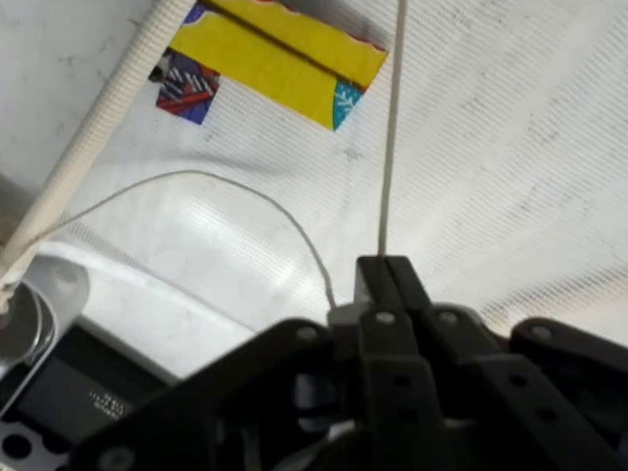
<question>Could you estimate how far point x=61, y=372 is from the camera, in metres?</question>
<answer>About 0.320 m.</answer>
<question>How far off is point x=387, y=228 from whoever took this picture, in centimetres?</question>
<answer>About 31.5 cm.</answer>
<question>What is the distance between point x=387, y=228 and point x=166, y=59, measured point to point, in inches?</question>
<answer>About 5.8 in.</answer>
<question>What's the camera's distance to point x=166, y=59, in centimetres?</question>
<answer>About 28.0 cm.</answer>
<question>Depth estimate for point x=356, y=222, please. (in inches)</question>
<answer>About 12.4 in.</answer>
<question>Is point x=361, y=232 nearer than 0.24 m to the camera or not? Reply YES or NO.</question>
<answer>NO.</answer>
